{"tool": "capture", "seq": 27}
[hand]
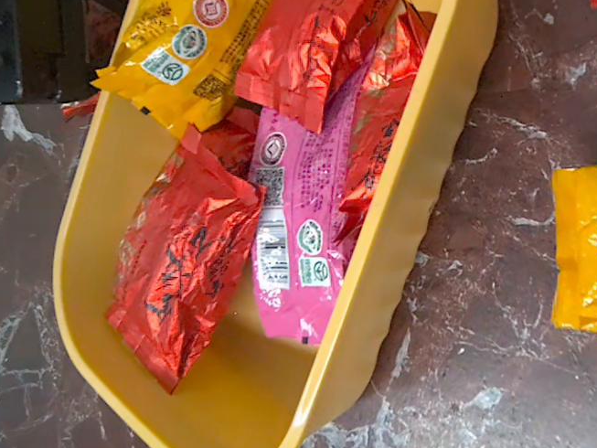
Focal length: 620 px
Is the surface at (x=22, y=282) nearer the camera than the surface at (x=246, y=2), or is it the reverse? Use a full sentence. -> In the depth comparison of the surface at (x=22, y=282) and the surface at (x=246, y=2), the closer one is the surface at (x=246, y=2).
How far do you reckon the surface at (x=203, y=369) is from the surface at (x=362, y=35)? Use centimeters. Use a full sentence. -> The vector from the surface at (x=203, y=369) to the surface at (x=362, y=35) has a length of 17.2 centimeters.
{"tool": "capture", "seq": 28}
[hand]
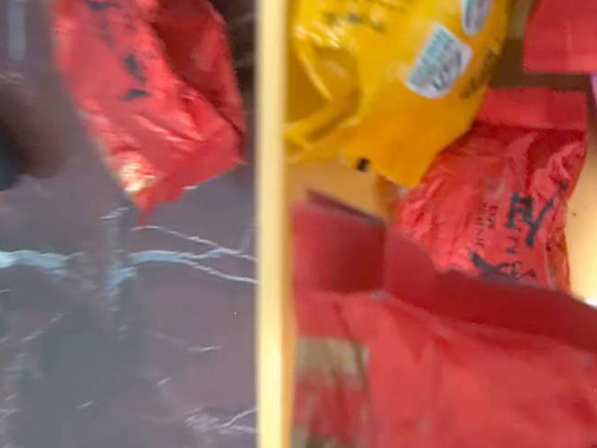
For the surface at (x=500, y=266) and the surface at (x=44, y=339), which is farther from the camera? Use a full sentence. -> Between the surface at (x=500, y=266) and the surface at (x=44, y=339), the one lying at greater depth is the surface at (x=44, y=339).
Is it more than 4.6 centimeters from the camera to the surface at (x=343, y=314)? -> Yep
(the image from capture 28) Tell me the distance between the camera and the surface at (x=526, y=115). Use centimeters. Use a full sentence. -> The depth at the surface at (x=526, y=115) is 14.7 centimeters.
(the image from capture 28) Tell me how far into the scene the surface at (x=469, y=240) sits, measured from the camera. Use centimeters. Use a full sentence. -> The range from the camera to the surface at (x=469, y=240) is 15.0 centimeters.
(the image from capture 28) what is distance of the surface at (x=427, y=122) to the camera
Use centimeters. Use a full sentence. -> The range from the camera to the surface at (x=427, y=122) is 13.2 centimeters.
